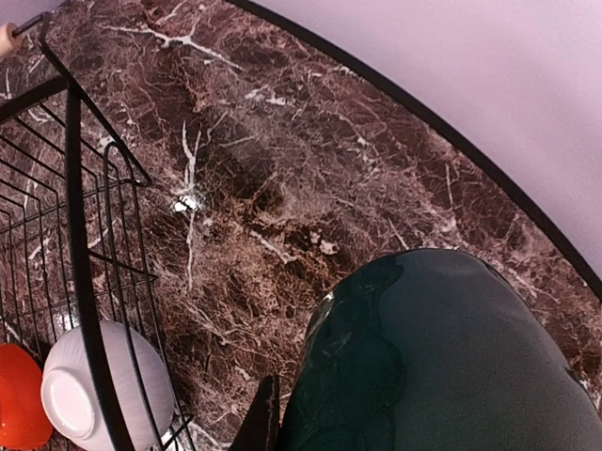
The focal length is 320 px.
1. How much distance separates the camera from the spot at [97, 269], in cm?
About 27.5 centimetres.
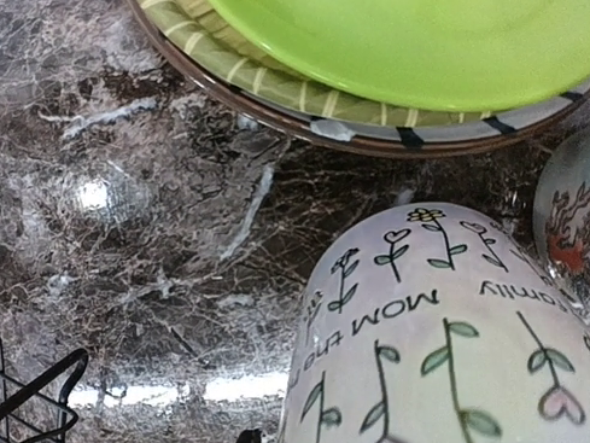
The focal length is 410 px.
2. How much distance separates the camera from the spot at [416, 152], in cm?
About 12.2 centimetres.
